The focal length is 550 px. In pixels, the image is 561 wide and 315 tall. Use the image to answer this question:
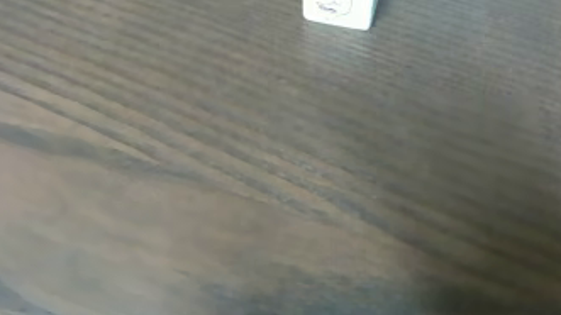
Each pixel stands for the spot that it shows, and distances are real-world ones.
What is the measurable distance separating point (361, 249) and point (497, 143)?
70 mm

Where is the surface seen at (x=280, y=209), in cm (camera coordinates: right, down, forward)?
(0.0, 1.9, 20.1)

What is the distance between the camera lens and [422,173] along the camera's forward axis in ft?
0.673

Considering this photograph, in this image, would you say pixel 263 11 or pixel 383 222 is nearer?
pixel 383 222

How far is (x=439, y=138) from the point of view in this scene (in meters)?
0.212

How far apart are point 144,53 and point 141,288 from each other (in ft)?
0.336

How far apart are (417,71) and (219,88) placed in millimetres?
82

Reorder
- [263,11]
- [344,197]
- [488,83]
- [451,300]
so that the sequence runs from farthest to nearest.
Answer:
[263,11]
[488,83]
[344,197]
[451,300]

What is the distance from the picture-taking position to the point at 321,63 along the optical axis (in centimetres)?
23.3

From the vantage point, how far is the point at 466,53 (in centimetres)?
23.2

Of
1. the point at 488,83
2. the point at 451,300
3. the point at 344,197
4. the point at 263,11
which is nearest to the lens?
the point at 451,300

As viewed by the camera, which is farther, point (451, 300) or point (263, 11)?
point (263, 11)

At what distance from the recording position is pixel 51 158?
0.217m

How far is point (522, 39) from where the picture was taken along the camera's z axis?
0.768 ft

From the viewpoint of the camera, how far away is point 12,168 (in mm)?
216

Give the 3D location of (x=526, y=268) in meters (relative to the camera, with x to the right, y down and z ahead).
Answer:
(0.086, 0.039, 0.185)

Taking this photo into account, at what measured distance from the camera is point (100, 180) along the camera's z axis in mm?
212

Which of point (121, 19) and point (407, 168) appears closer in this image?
point (407, 168)

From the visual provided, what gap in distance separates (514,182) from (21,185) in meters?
0.185

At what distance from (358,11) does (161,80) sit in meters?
0.086

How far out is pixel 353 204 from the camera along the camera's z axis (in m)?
0.201

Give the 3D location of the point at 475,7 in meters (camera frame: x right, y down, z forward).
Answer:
(0.088, -0.068, 0.245)

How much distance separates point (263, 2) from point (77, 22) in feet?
0.268
